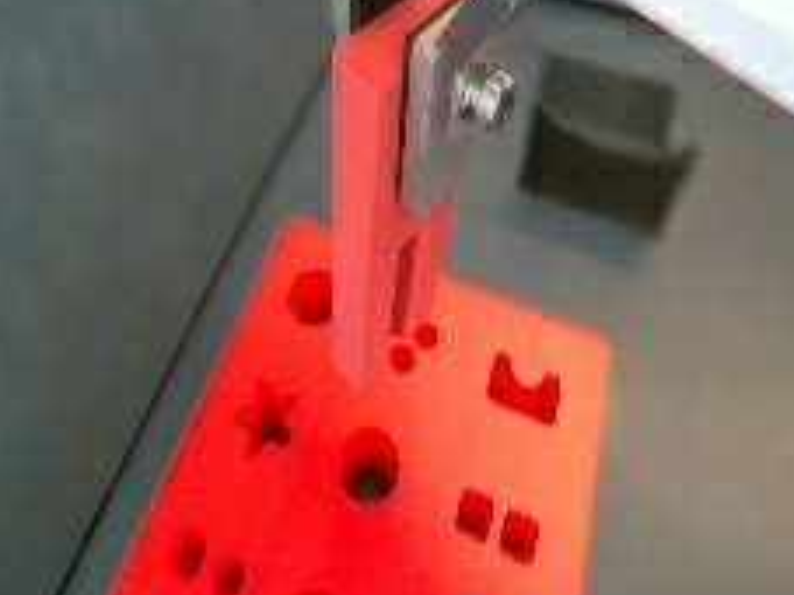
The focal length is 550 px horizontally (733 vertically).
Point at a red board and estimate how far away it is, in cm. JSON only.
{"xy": [253, 526], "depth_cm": 30.1}
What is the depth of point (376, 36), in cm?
12.9
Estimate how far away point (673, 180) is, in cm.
41.2
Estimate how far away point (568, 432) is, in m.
0.321
